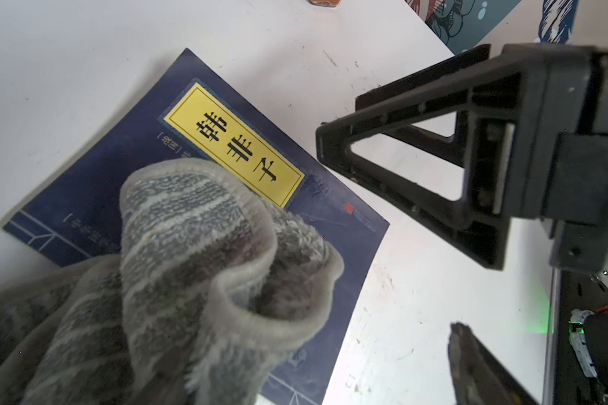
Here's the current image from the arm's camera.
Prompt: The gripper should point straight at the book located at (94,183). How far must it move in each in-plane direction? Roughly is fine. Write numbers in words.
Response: Thirteen centimetres to the left, one centimetre up.

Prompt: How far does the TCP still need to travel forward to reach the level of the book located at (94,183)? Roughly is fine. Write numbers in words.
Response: Eight centimetres.

